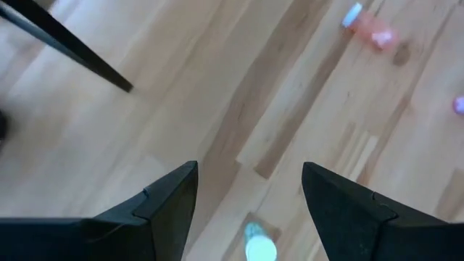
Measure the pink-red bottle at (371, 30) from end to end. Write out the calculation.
True span ≈ 7.3 cm
Opposite edges: (348, 12), (393, 47)
Apparent span = √((393 - 348)² + (47 - 12)²) = 57 px
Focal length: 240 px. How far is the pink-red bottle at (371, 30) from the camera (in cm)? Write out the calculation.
Depth = focal length · true span / apparent span = 240 · 7.3 / 57 = 30.7 cm
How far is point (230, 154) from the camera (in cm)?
27.0
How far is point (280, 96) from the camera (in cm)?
28.0
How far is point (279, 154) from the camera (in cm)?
27.2
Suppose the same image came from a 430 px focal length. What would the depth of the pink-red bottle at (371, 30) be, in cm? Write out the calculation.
Depth = focal length · true span / apparent span = 430 · 7.3 / 57 = 55.1 cm
